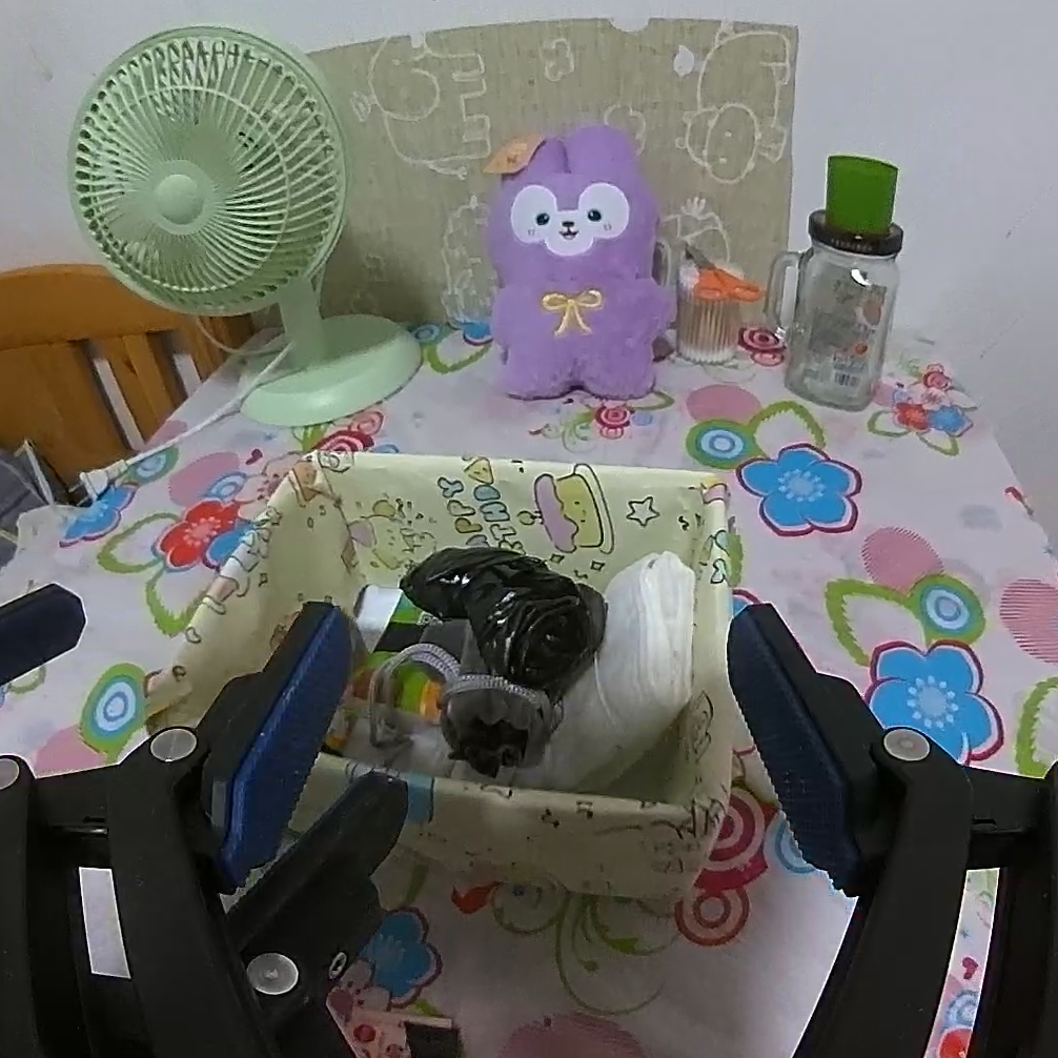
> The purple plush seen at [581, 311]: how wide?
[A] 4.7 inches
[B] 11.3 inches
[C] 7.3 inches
A
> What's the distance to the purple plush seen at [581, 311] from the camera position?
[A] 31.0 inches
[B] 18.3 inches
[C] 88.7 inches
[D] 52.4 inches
B
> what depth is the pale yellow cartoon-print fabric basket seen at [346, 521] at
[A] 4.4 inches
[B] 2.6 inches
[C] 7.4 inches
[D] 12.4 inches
D
